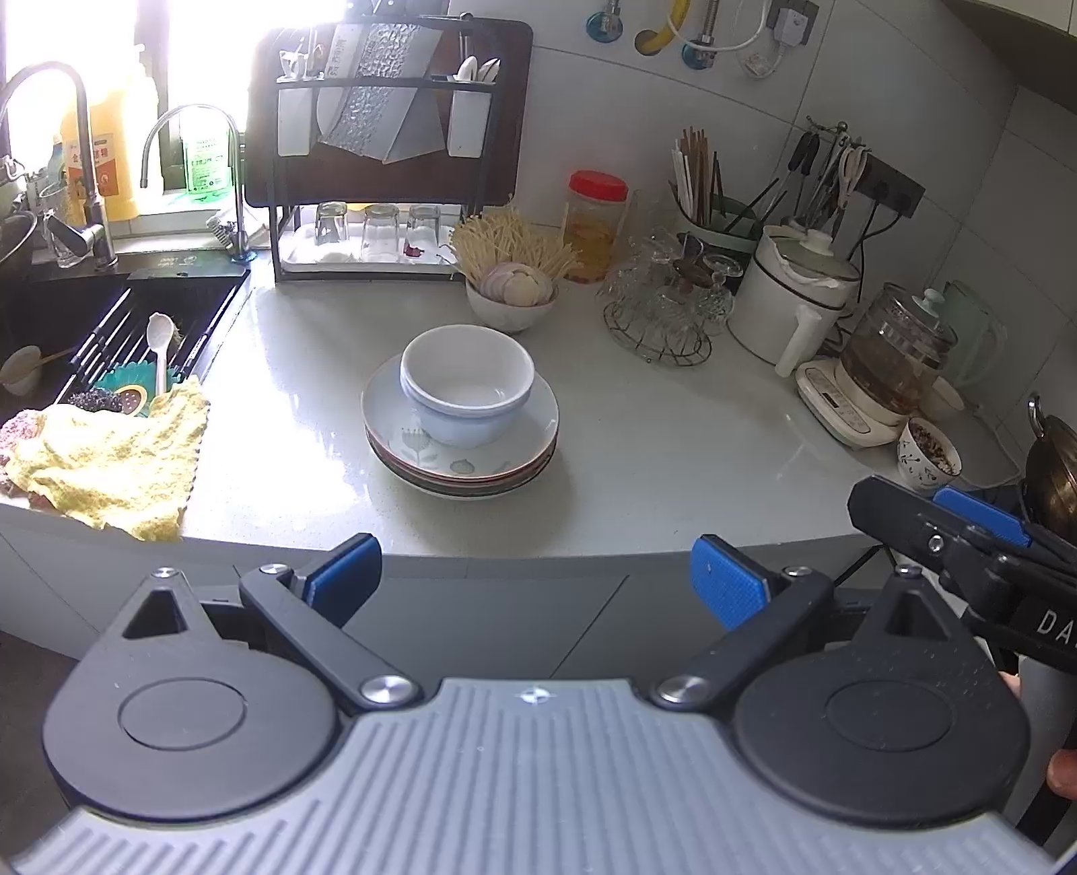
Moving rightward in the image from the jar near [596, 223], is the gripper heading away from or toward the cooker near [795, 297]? toward
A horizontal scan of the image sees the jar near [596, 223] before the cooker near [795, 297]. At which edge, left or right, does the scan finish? right
